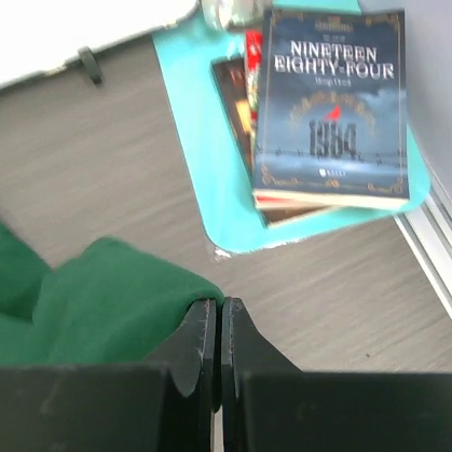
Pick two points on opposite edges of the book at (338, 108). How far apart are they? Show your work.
True size ≈ 14.4 cm
Edge pixels: (259, 107), (406, 110)
Apparent size = √((406 - 259)² + (110 - 107)²) = 147 px
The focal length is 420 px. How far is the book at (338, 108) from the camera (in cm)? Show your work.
Distance = focal length × true size / apparent size = 420 × 14.4 / 147 = 41.1 cm
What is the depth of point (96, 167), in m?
0.44
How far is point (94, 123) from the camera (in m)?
0.45
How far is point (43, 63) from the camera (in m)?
0.43
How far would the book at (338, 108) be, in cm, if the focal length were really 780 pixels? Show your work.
Distance = focal length × true size / apparent size = 780 × 14.4 / 147 = 76.4 cm
